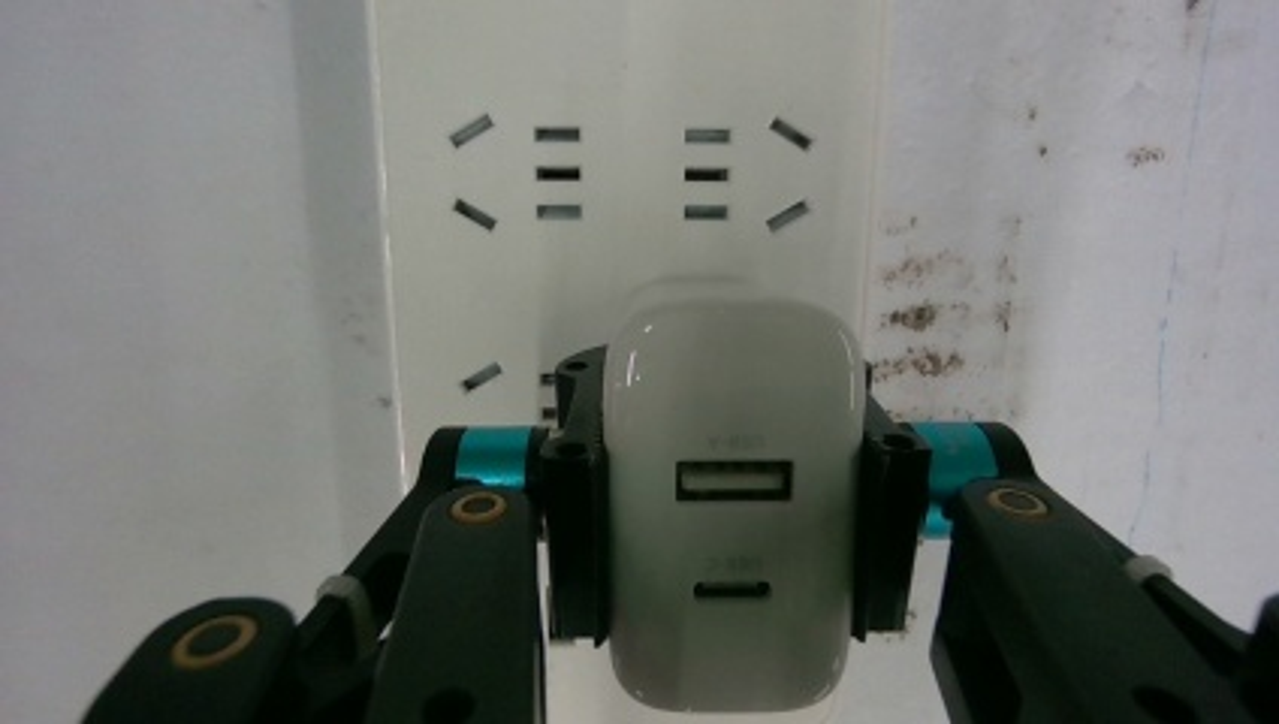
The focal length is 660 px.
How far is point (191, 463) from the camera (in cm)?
14.6
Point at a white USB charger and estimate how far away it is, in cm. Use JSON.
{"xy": [731, 499], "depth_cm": 8.1}
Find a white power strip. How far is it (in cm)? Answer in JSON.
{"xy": [628, 194], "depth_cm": 11.2}
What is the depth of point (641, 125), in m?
0.11
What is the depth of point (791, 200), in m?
0.11
